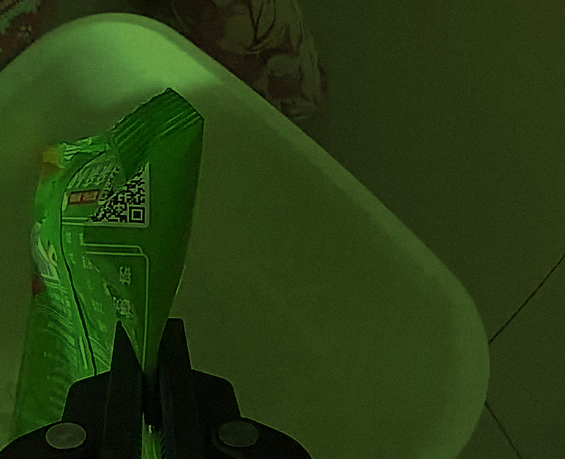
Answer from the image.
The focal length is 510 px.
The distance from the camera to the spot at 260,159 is 19 cm.
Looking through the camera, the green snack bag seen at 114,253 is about 11 cm away.
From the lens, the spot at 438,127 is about 47 cm away.
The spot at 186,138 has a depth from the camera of 11 cm.
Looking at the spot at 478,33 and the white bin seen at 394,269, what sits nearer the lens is the white bin seen at 394,269.
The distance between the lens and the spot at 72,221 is 11 cm.
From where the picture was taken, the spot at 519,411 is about 41 cm away.
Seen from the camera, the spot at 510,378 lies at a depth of 42 cm.
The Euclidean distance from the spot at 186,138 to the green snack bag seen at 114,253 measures 3 cm.
